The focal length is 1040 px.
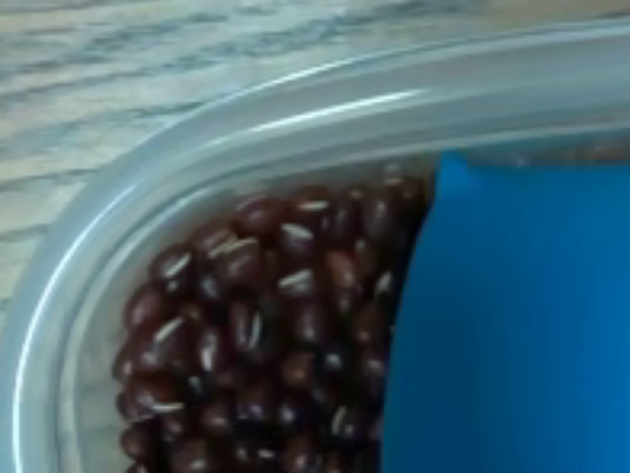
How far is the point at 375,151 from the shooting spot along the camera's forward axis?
163 mm

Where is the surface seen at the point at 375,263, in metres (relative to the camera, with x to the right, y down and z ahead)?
(0.009, 0.004, 0.153)

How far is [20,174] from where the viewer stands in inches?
7.62

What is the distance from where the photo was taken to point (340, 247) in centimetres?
15.3

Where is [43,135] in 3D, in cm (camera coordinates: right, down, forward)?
(-4.9, -1.8, 19.4)

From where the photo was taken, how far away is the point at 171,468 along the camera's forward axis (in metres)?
0.151

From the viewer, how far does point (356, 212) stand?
0.507 ft

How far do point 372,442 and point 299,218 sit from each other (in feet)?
0.114

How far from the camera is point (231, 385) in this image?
151mm

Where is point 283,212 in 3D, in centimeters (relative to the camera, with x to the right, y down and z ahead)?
(-0.5, -0.3, 15.5)

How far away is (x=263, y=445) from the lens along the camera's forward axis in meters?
0.151

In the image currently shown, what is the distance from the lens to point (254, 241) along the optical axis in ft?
0.503

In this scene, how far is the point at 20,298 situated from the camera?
0.183 metres
